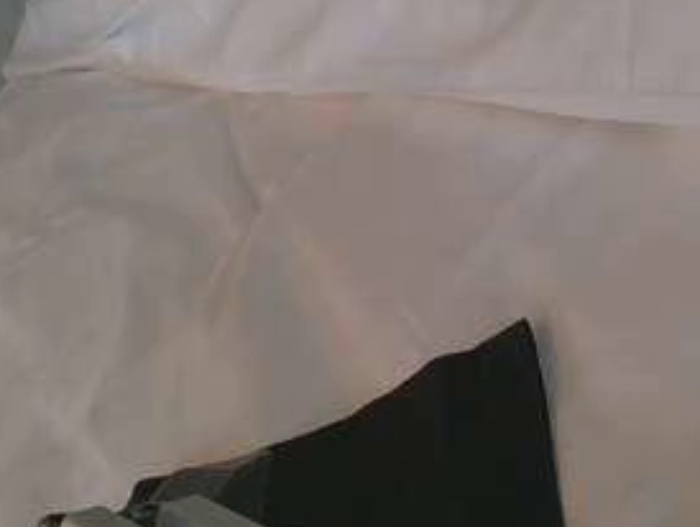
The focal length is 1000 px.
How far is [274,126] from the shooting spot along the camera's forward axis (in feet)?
2.092

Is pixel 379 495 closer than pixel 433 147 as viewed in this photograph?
Yes

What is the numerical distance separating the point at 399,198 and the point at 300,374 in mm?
88

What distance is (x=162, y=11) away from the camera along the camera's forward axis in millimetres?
807

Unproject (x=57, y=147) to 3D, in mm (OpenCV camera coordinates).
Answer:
(-247, -100, 886)

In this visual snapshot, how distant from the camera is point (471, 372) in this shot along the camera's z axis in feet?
1.058

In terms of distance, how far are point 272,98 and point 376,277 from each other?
12.21 inches

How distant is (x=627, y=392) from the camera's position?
0.275 meters

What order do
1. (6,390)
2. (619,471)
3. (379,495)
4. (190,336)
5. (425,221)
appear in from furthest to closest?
(6,390)
(190,336)
(425,221)
(379,495)
(619,471)

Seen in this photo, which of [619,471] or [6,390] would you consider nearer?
[619,471]

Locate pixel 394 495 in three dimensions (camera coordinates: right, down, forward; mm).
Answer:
(15, 73, 316)

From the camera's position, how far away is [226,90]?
780 millimetres

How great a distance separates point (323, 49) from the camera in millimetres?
527

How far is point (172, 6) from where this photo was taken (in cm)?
77.7

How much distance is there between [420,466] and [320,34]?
0.920 feet

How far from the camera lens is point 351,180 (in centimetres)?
46.4

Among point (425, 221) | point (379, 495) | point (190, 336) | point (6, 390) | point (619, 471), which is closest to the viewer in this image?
point (619, 471)

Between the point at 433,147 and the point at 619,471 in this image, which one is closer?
the point at 619,471

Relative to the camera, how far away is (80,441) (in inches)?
20.45

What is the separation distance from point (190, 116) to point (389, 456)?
1.660 feet

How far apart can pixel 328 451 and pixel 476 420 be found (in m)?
0.063

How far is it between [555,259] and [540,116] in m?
0.086

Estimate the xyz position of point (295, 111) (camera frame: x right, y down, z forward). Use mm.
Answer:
(-32, -94, 621)
